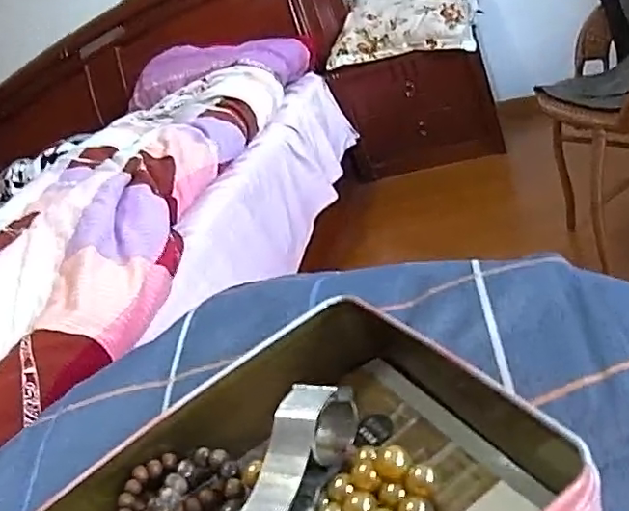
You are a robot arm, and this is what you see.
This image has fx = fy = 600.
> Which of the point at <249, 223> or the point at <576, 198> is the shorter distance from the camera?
point at <249, 223>
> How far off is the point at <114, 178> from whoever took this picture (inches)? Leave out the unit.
40.6
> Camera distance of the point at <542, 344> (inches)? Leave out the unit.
9.3
